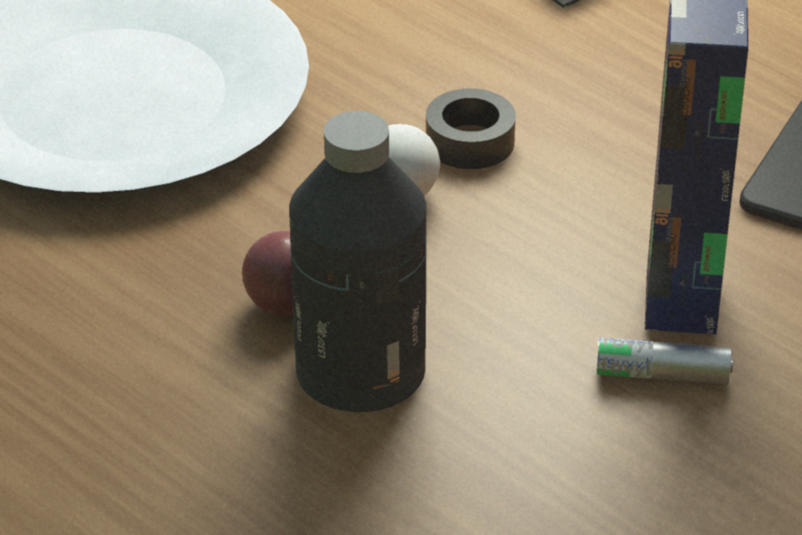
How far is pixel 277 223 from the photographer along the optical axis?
125.6 centimetres

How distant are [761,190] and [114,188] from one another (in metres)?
0.347

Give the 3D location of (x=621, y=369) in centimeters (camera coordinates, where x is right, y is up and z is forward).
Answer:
(10.8, -5.0, 115.3)

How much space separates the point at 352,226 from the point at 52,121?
30.6 centimetres

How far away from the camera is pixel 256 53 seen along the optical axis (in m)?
1.357

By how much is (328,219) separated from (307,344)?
8.0cm

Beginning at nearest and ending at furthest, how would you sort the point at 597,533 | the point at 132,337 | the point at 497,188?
1. the point at 597,533
2. the point at 132,337
3. the point at 497,188

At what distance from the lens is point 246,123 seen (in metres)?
1.304

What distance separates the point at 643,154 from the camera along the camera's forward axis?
130.2 cm

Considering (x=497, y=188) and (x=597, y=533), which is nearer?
(x=597, y=533)

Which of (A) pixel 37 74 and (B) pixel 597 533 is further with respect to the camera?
(A) pixel 37 74

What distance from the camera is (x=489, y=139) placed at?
4.205 feet

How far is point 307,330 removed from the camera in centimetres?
112.4

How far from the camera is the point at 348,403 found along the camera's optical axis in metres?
1.140

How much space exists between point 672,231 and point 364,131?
6.76 inches

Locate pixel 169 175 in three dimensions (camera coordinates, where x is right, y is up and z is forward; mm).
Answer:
(-124, 49, 1258)

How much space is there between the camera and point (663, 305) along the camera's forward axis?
1177 mm
